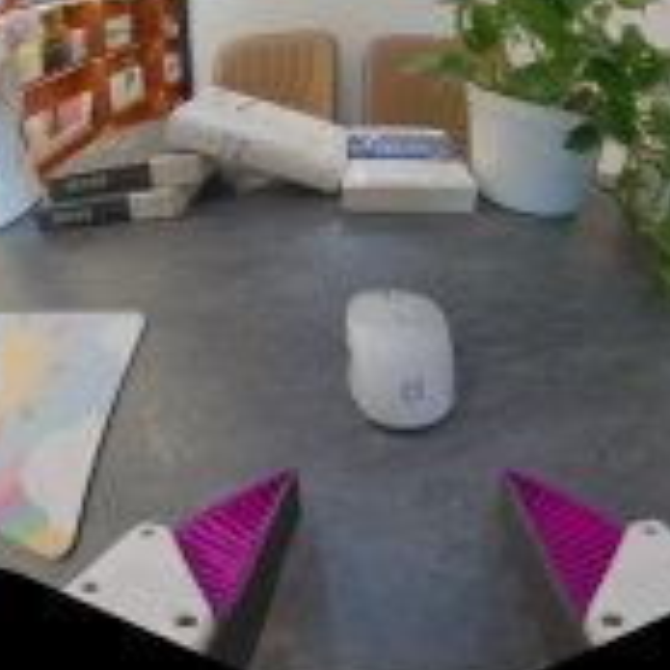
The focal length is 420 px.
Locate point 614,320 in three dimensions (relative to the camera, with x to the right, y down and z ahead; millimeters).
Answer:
(225, -9, 288)

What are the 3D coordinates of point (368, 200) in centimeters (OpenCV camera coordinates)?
(3.2, -13.8, 41.5)

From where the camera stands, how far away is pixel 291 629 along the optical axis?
15.7cm

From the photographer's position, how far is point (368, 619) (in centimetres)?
15.9

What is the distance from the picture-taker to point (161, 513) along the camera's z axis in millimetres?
201

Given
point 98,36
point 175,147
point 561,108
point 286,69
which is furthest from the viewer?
point 98,36

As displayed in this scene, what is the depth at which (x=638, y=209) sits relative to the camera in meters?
0.330

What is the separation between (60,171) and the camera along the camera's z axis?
0.432 m

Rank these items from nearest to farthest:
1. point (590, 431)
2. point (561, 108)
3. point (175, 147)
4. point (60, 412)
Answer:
1. point (590, 431)
2. point (60, 412)
3. point (561, 108)
4. point (175, 147)

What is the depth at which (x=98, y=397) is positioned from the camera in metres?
0.255

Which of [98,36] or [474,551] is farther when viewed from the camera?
[98,36]

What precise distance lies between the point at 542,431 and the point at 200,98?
0.499 metres

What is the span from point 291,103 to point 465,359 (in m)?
1.177

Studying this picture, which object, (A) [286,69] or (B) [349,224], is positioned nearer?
(B) [349,224]

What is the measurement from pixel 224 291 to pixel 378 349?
0.527 ft

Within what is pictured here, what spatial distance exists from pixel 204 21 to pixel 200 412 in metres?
1.459

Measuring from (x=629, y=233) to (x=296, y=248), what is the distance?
37.5 centimetres

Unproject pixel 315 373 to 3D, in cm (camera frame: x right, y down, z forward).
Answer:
(-1.3, 2.5, 27.0)

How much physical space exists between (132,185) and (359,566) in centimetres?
44.8

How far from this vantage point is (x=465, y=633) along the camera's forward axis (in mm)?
148

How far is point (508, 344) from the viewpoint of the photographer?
0.278 metres

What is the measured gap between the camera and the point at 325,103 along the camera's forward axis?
1.154 meters

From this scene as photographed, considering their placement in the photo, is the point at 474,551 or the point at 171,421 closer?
the point at 474,551
